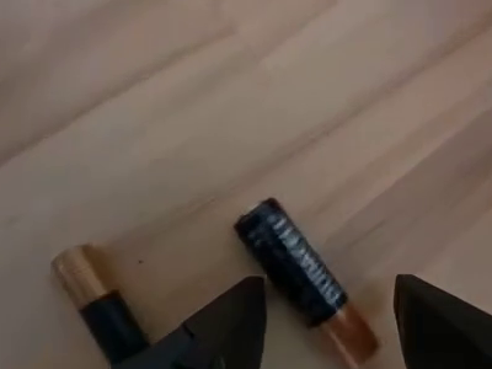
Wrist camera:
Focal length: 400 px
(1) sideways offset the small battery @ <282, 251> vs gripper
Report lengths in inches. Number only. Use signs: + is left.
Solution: 0.5
